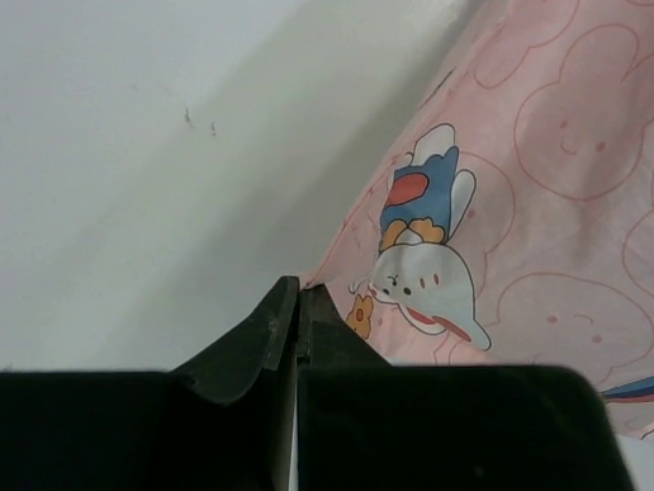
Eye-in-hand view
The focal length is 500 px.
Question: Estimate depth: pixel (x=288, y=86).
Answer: Somewhere near 0.282 meters.

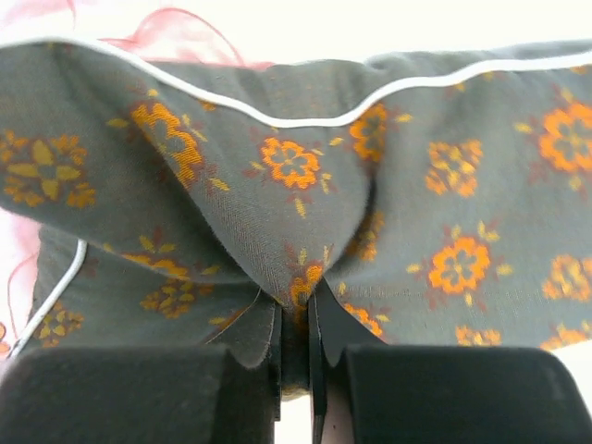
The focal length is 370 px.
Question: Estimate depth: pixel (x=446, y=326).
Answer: Somewhere near 0.156 meters.

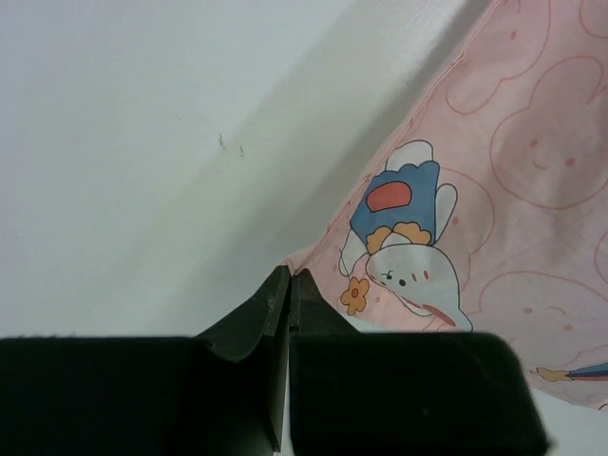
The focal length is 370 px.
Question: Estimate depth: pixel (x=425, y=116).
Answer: Somewhere near 0.232 meters.

